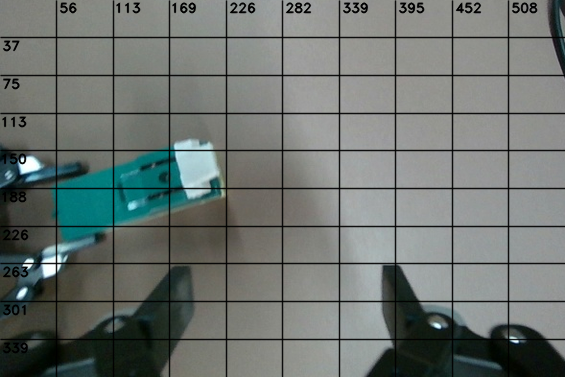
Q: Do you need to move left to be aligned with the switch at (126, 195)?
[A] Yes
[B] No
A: [A] Yes
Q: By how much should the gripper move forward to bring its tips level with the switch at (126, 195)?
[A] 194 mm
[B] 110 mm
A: [B] 110 mm
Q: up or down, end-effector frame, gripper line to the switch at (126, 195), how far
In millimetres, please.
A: 13 mm up
